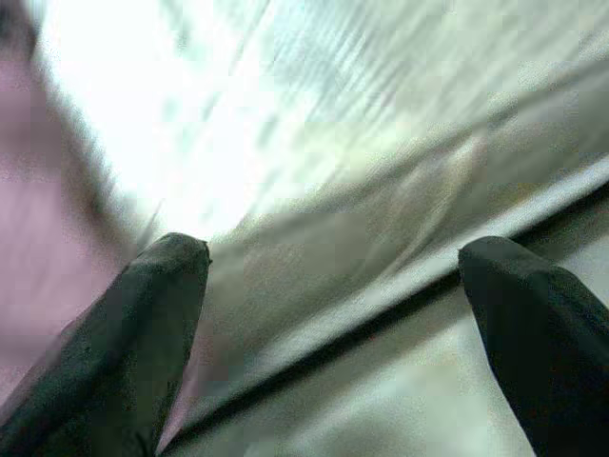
Input: Compute the depth difference, the point at x=346, y=22 minus the point at x=107, y=295.
(A) 13 cm
(B) 7 cm
Output: (A)
Input: Estimate the true distance between the point at x=563, y=116 and the point at x=178, y=278.
(A) 45 cm
(B) 20 cm
(C) 67 cm
(D) 30 cm
Output: (B)
Input: From where the camera sits, does the point at x=178, y=278 lie nearer than the point at x=411, y=144?
(A) Yes
(B) No
Output: (A)
Input: distance from camera to the point at x=563, y=116?
(A) 19 cm
(B) 11 cm
(C) 35 cm
(D) 62 cm
Output: (A)
Input: At what distance from the camera does the point at x=282, y=154 appear?
(A) 17 cm
(B) 11 cm
Output: (A)
